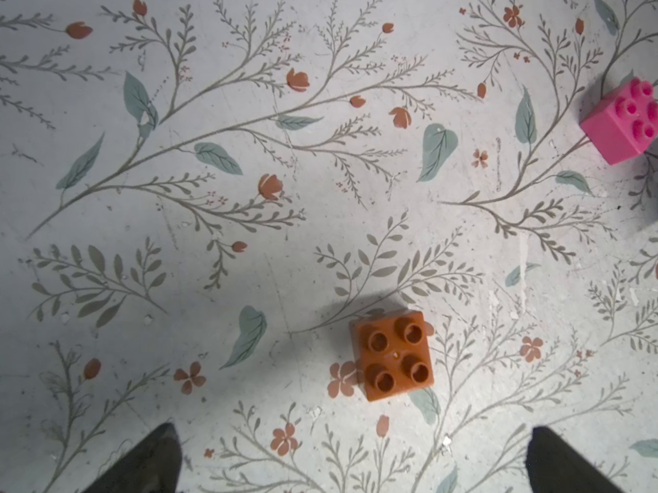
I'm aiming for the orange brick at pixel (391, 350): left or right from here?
right
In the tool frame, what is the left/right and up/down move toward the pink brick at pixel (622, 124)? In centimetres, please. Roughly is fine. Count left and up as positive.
-14, 6
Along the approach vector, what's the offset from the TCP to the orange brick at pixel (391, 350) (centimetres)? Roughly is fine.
5
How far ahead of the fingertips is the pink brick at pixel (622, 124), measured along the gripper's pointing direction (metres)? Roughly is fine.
0.14
